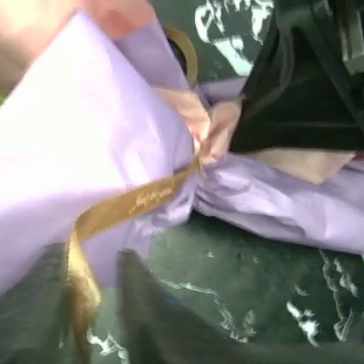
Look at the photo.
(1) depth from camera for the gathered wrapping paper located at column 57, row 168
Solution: Around 16.2 centimeters
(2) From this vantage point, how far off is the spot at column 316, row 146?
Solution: Around 26.1 centimeters
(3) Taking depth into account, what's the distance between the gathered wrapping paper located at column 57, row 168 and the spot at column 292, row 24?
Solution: Around 9.4 centimeters
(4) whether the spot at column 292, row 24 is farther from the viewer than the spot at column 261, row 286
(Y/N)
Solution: N
